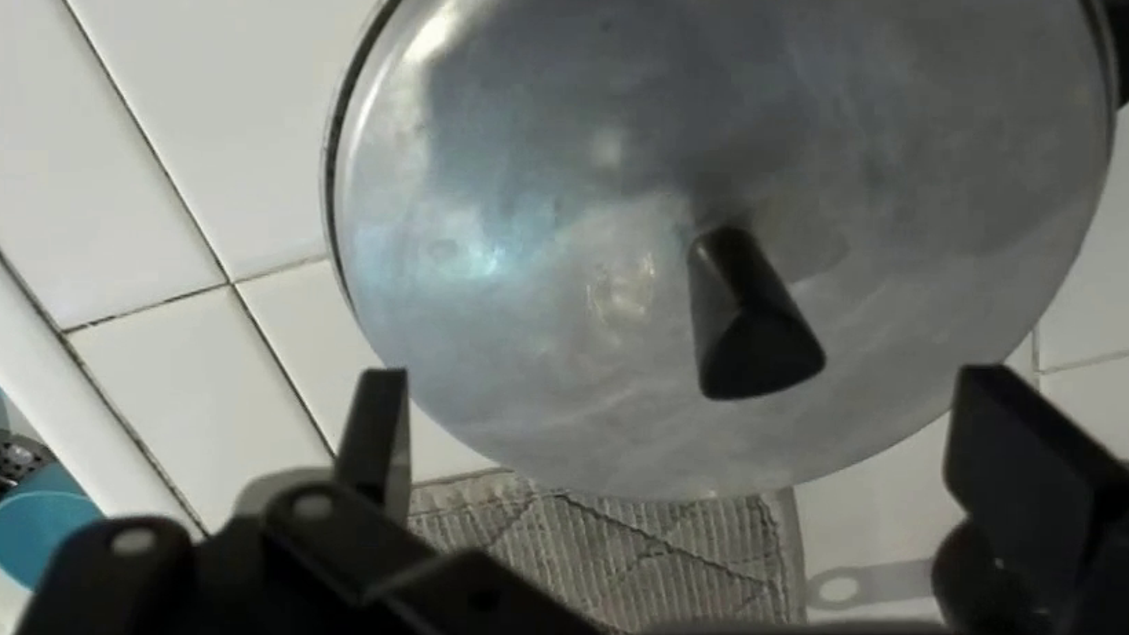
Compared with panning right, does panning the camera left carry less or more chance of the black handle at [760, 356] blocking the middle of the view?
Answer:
less
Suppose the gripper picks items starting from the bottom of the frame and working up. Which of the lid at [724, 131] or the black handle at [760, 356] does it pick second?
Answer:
the lid
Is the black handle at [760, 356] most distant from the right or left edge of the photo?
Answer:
left
